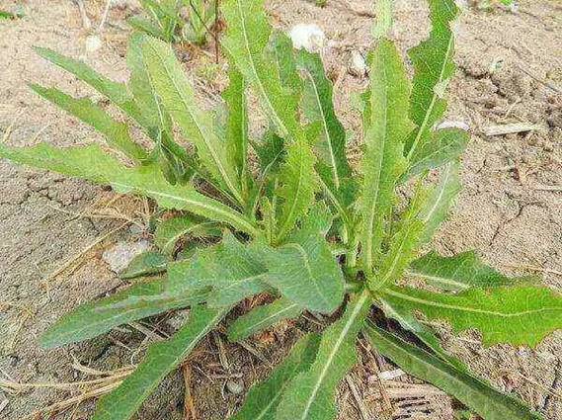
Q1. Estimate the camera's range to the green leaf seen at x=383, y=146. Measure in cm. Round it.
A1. 55 centimetres.

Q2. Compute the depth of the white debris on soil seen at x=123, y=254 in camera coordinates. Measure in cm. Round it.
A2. 67 centimetres.

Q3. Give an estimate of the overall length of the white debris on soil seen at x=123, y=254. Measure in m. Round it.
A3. 0.03 metres.

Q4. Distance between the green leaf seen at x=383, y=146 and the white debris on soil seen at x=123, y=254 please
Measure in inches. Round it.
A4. 9 inches.

